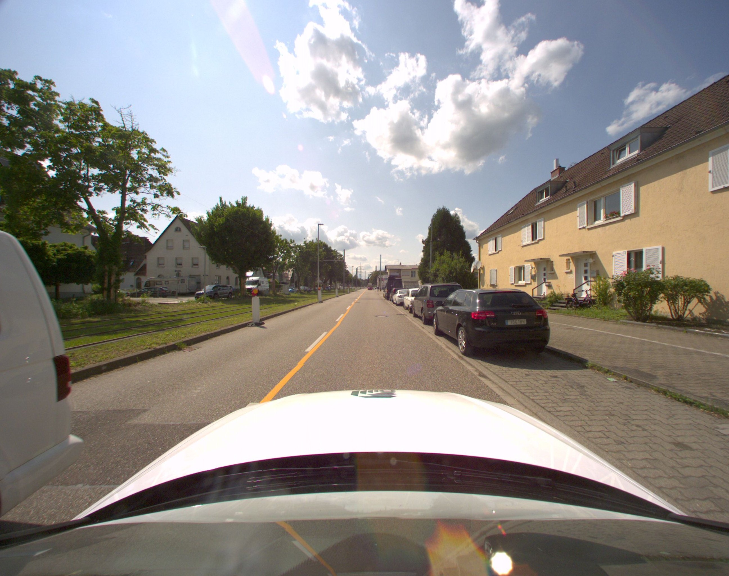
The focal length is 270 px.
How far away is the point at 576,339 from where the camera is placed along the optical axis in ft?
22.3

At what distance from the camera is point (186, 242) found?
44.6 m

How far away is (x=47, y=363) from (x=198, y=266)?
50.1 m

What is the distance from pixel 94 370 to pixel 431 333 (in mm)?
8121

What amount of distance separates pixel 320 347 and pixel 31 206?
17685 mm

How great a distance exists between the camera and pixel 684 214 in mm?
9802

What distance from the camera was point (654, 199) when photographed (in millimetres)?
10779

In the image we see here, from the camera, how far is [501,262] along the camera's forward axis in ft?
76.2

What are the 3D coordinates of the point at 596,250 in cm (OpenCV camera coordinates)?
(1125, -175, 1355)

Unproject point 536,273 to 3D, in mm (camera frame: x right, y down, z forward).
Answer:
(11266, -877, 18418)

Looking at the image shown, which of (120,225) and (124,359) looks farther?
(120,225)

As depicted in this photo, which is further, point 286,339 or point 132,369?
point 286,339

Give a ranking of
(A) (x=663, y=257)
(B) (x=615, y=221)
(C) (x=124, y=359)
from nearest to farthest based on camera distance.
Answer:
(C) (x=124, y=359) → (A) (x=663, y=257) → (B) (x=615, y=221)

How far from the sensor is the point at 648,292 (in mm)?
8961

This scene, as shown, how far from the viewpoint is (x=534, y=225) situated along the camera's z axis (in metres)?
18.9

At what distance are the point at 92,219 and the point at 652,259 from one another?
27.9 m

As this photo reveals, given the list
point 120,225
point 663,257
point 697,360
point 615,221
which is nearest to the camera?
point 697,360

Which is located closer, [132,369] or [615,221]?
[132,369]

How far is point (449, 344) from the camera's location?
7113 mm

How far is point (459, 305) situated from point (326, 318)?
8.26 meters

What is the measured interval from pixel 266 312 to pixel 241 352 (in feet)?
30.1

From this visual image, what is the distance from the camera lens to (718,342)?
6198 mm

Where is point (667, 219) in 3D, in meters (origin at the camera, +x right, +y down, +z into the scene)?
(11.29, -2.51, 10.33)
